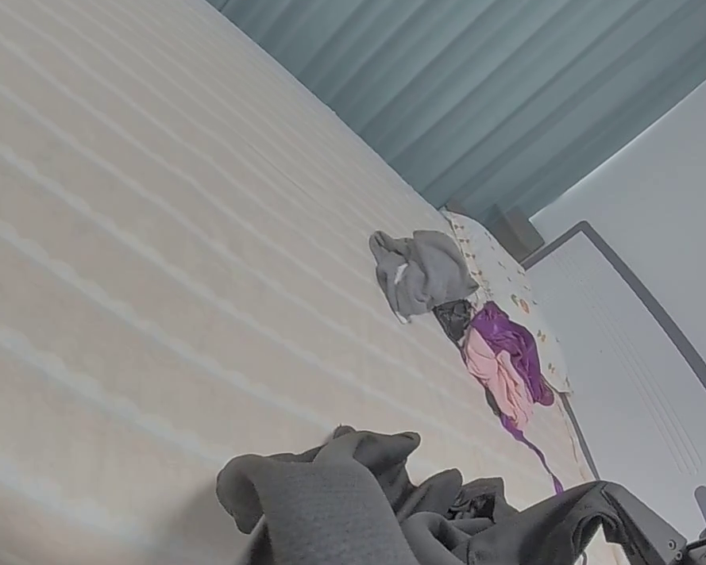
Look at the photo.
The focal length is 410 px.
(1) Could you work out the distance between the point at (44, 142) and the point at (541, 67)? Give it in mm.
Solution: 1862 millimeters
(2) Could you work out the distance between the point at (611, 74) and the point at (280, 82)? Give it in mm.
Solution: 1489 millimeters
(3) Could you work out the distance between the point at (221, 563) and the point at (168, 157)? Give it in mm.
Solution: 444 millimeters
